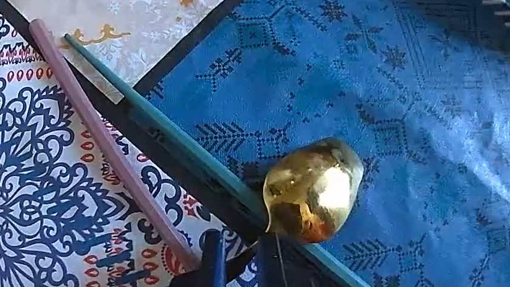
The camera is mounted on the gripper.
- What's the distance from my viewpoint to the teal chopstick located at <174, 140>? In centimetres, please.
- roughly 14.3 cm
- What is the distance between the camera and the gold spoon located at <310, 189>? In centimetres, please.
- roughly 12.6 cm
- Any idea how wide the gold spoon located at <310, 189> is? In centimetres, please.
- roughly 3.4 cm
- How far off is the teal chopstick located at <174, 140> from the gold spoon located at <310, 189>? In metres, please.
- roughly 0.056 m
